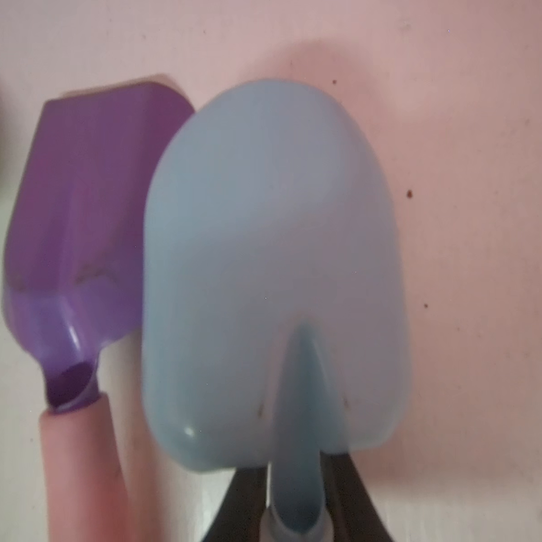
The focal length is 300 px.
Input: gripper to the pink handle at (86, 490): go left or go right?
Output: left
